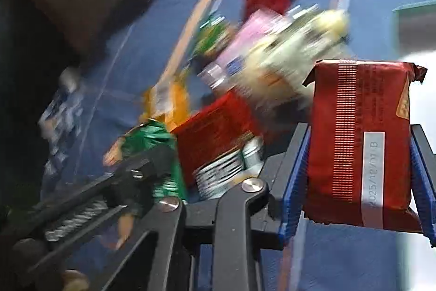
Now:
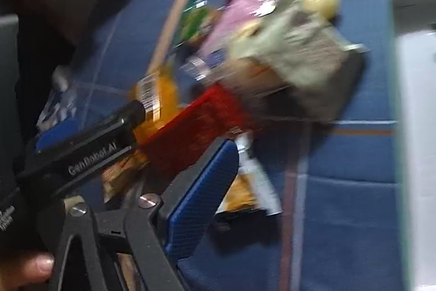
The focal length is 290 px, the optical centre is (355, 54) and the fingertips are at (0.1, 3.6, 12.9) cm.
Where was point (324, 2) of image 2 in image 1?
[335, 22]
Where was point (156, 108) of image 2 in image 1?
[170, 111]
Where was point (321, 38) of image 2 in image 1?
[332, 54]
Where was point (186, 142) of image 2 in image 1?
[199, 144]
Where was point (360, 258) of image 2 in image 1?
[359, 259]
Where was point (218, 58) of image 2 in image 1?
[235, 67]
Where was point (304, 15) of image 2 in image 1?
[317, 33]
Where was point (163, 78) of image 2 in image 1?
[176, 86]
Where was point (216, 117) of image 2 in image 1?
[229, 122]
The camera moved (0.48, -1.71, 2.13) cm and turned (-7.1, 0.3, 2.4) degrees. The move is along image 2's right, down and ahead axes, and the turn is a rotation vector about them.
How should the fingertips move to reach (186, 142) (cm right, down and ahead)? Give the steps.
In image 1: (199, 144)
Lens distortion: large, but it has little effect on this depth
Corrected for the turn = (199, 144) rotated by (7.1, -0.3, -2.4) degrees = (205, 112)
Disparity in y = 112 − 142 = -30 px
Pixels from centre = 112 − 54 = 58 px
Depth = (focal length × move down − pixels from centre × move ahead) / disparity = (290 × (-1.71) − 58 × 2.13) / (-30) = (-495.9 − 123.54) / (-30) = -619.44 / (-30) = 20.6 cm
Right of the camera ≈ -14.2 cm
Down from the camera ≈ 7.4 cm
Offset = (right, down, depth) − fingertips = (-14.2, 7.4, 20.6) − (0.1, 3.6, 12.9) = (-14.3, 3.8, 7.7) cm
Between the fingers? no
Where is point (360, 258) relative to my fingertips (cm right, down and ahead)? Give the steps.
In image 1: (359, 259)
Lens distortion: large, but it has little effect on this depth
Corrected for the turn = (359, 259) rotated by (7.1, -0.3, -2.4) degrees = (364, 209)
Disparity in y = 209 − 258 = -49 px
Pixels from centre = 209 − 54 = 155 px
Depth = (focal length × move down − pixels from centre × move ahead) / disparity = (290 × (-1.71) − 155 × 2.13) / (-49) = (-495.9 − 330.15) / (-49) = -826.05 / (-49) = 16.9 cm
Right of the camera ≈ 0.4 cm
Down from the camera ≈ 14.5 cm
Offset = (right, down, depth) − fingertips = (0.4, 14.5, 16.9) − (0.1, 3.6, 12.9) = (0.3, 10.9, 4.0) cm
Between the fingers? no
